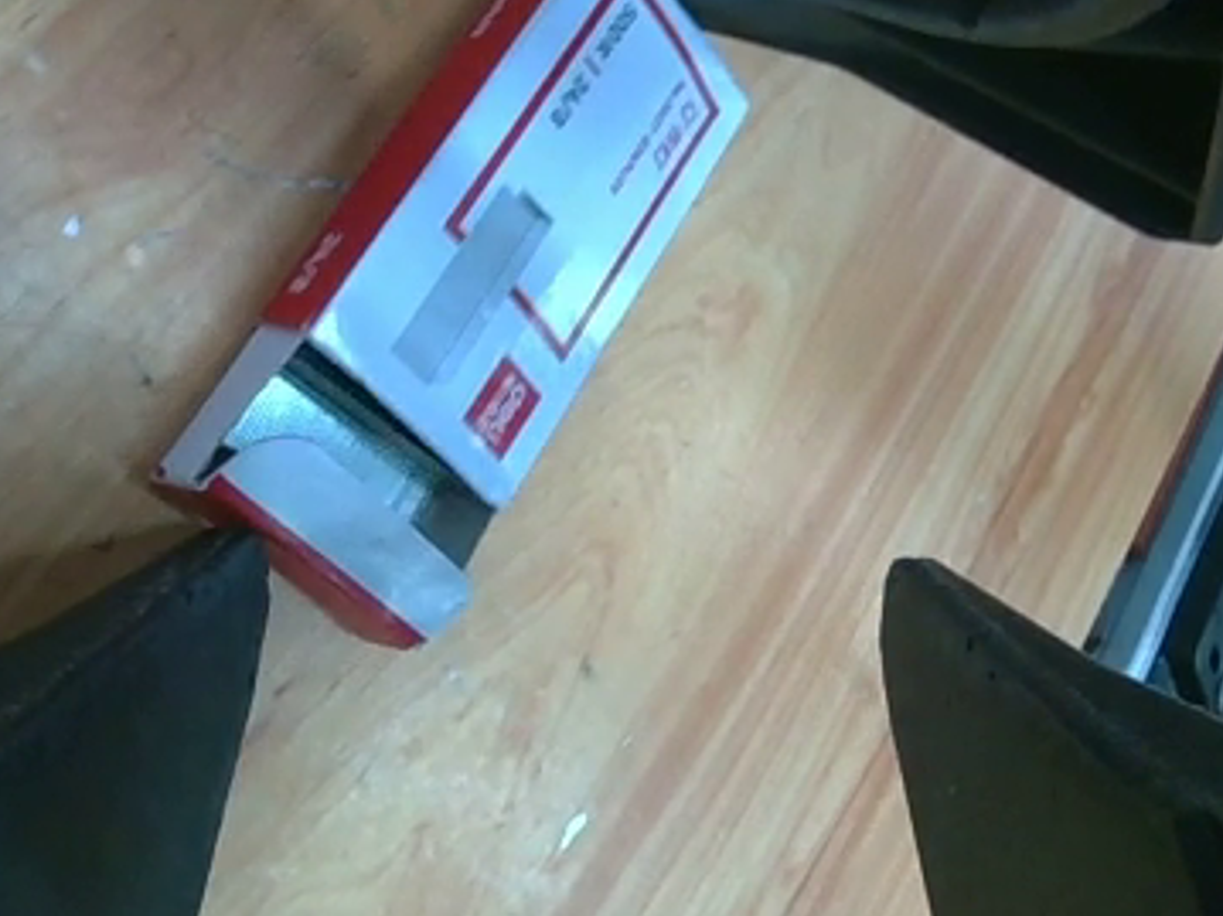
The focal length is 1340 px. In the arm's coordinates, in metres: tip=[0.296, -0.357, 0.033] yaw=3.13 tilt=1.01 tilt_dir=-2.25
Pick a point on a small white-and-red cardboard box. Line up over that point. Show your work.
Small white-and-red cardboard box: pixel (417, 359)
Spot straight below the gripper: (458, 540)
Gap right in the picture ≈ -0.007 m
Gap up in the picture ≈ 0.023 m
Picture right, in the arm's axes = (cos(yaw), sin(yaw)) = (cos(3.13), sin(3.13)) = (-1.000, 0.012)
Picture up, in the arm's axes = (-sin(yaw), cos(yaw)) = (-0.012, -1.000)
Move = gap right · picture right + gap up · picture up = -0.007 · (-1.000, 0.012) + 0.023 · (-0.012, -1.000) = (0.007, -0.023) m
New position = tip + move = (0.296, -0.357) + (0.007, -0.023) = (0.303, -0.380) m
Distance to move = √(0.007² + (-0.023)²) = 0.024 m
Lined up before the move (within 0.02 m)? 0.024 ≥ 0.02, so no
